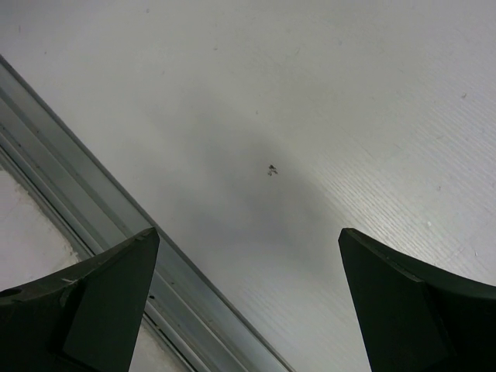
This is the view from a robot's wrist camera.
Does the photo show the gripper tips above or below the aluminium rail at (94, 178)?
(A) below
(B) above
(A)

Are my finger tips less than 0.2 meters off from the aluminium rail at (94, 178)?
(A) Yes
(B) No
(B)

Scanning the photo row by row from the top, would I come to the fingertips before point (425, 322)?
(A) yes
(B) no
(A)

